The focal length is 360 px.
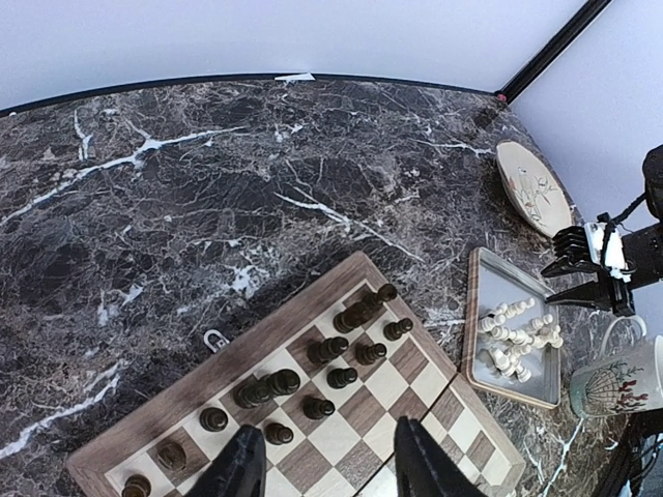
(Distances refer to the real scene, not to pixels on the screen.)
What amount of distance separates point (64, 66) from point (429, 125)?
19.31 inches

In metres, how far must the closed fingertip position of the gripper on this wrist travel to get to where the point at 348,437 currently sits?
0.165

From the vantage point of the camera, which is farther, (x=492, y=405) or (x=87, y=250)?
(x=492, y=405)

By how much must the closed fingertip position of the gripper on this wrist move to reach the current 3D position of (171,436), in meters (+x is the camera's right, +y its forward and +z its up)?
(-0.099, 0.099, -0.065)

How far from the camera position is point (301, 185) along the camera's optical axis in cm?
35.2

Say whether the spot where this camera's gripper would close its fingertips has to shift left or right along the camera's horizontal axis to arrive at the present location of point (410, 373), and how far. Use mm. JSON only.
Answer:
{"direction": "right", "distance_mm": 71}

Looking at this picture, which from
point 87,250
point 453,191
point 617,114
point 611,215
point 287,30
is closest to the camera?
point 87,250

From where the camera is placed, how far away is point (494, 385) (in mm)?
319

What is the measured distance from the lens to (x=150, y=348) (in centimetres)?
23.3

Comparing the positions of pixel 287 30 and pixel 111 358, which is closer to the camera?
pixel 111 358

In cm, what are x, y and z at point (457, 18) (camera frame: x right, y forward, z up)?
(21.8, 46.2, 37.4)

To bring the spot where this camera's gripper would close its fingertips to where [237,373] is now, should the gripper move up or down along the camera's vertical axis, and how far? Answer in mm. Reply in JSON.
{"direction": "down", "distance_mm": 30}

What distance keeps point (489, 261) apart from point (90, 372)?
43.1 cm

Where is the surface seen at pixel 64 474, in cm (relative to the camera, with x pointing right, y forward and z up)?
(-17.8, 16.6, -15.6)

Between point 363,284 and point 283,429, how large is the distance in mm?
141

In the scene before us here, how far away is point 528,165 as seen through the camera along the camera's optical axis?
1.844 feet

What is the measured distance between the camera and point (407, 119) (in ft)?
1.587

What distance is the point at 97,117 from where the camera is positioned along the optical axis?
0.962 feet

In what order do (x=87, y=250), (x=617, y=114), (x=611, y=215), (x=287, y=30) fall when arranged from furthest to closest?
(x=611, y=215)
(x=617, y=114)
(x=287, y=30)
(x=87, y=250)

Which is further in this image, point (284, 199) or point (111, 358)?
point (284, 199)

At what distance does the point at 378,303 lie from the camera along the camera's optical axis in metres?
0.280

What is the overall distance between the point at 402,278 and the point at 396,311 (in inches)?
2.33

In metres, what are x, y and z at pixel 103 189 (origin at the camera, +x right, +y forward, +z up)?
(-0.191, 0.267, 0.052)

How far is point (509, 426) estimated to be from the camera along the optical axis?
0.321 metres

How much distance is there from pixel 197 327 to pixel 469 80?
708 millimetres

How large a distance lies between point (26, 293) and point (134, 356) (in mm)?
103

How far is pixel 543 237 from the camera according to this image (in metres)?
0.505
